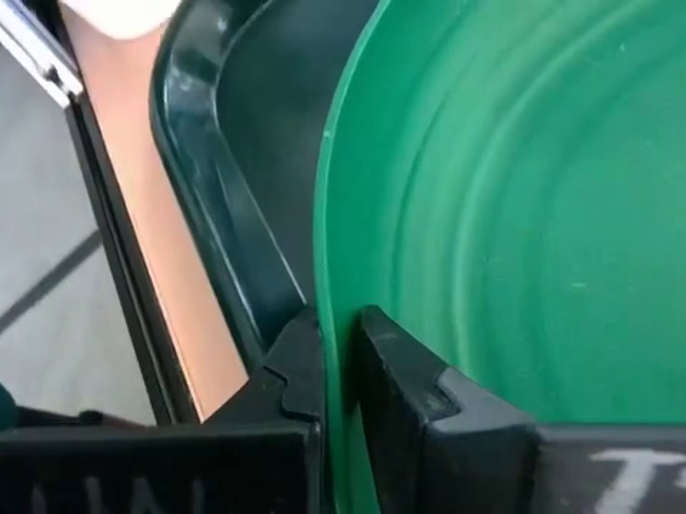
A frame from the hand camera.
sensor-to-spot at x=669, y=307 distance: 13 centimeters
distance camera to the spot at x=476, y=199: 14 centimeters
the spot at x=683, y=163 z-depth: 13 centimeters
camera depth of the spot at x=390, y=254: 13 centimeters
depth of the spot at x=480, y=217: 14 centimeters
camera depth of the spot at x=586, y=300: 13 centimeters
